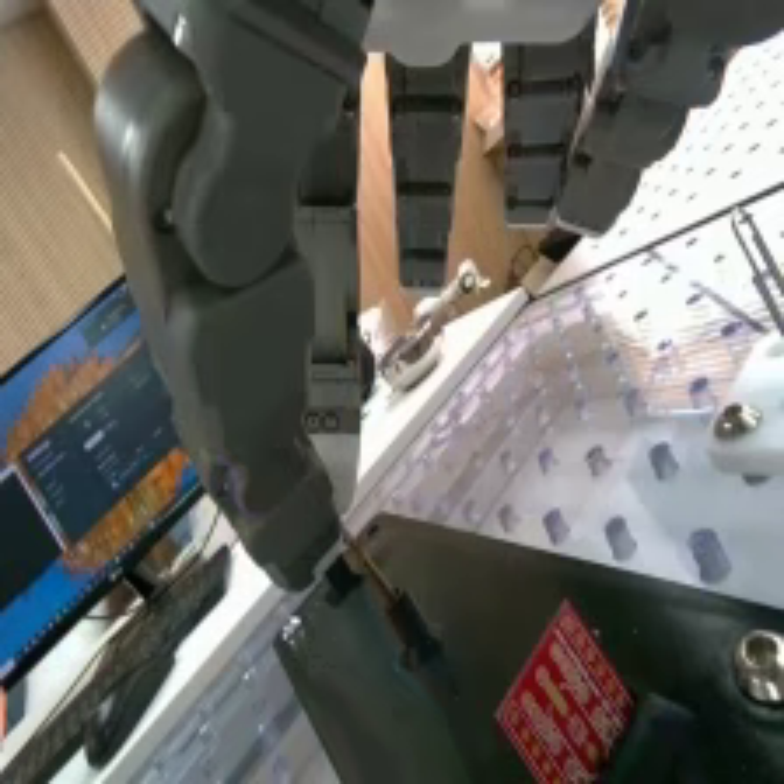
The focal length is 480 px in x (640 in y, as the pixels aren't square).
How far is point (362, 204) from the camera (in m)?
2.769
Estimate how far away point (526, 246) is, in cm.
329.6
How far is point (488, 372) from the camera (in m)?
0.314
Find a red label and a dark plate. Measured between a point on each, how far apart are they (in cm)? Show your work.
Red label: pixel (565, 701), depth ≈ 7.8 cm
Dark plate: pixel (481, 603), depth ≈ 13.4 cm
Difference across the image ≈ 0.8 cm
Depth difference = 13.4 - 7.8 = 5.6 cm
Distance = √(difference across the image² + depth difference²) = √(0.8² + 5.6²) = 5.7 cm
